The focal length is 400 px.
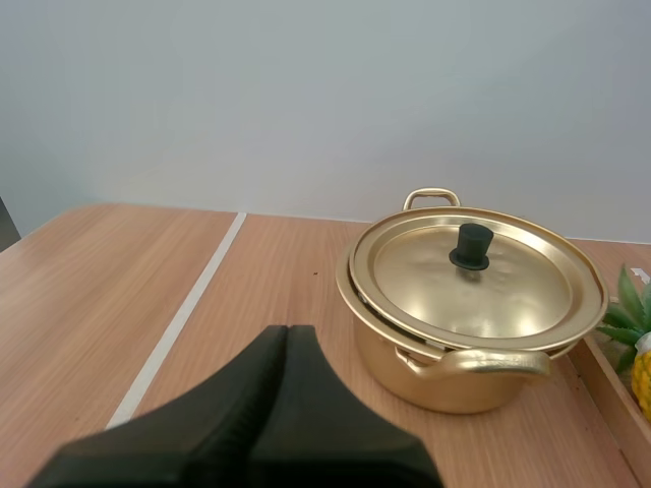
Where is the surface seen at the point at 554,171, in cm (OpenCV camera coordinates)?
(24.5, -8.0, 43.4)

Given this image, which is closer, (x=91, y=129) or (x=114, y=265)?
(x=114, y=265)

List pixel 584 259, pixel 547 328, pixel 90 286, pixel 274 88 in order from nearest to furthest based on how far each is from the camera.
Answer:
pixel 547 328 < pixel 584 259 < pixel 90 286 < pixel 274 88

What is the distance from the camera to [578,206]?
45.4cm

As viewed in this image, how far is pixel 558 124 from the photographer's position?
406 mm

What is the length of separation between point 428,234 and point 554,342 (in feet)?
0.441

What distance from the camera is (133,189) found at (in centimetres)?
49.8

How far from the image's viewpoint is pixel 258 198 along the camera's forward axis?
1.600 feet

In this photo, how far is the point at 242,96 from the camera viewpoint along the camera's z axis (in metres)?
0.421

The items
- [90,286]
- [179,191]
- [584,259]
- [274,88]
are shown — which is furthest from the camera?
[179,191]

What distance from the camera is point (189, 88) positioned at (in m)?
0.422

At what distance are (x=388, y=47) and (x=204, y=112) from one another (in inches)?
8.14

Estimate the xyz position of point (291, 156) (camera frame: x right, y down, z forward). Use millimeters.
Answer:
(-47, -100, 454)

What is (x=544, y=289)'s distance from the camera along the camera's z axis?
10.23 inches

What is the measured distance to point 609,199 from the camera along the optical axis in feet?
1.463

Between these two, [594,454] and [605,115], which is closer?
[594,454]

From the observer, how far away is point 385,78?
1.307ft

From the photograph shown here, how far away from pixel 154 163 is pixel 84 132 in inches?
3.32

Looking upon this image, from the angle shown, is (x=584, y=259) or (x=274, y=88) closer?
(x=584, y=259)

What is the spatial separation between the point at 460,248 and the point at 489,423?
11.6 cm

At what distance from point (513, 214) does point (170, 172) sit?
0.415m

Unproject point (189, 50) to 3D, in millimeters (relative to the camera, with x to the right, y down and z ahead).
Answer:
(-146, -197, 401)

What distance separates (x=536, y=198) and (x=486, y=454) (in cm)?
31.5
